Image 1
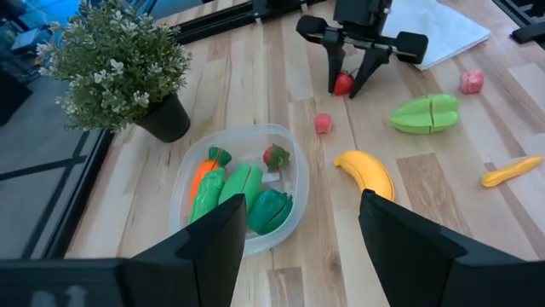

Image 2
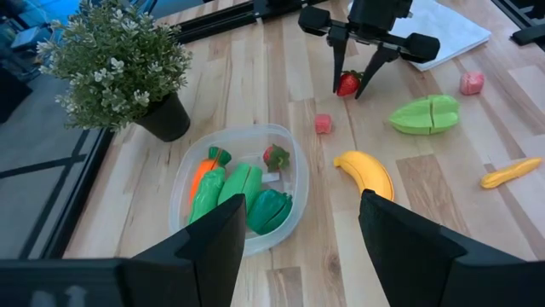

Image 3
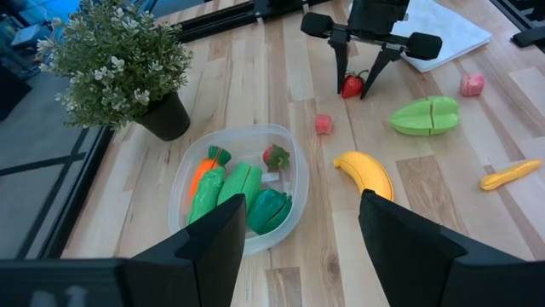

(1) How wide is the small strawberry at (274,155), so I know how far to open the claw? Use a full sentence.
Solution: To fit around the small strawberry at (274,155), the fingers should spread 34 mm.
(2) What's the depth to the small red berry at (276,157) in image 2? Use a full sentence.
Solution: Along the camera's viewing axis, the small red berry at (276,157) in image 2 is 359 mm out.
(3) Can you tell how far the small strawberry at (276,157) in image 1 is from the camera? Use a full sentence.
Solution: The depth at the small strawberry at (276,157) in image 1 is 359 mm.
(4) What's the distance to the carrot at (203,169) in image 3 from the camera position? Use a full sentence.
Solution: The carrot at (203,169) in image 3 appears at a camera distance of 367 mm.
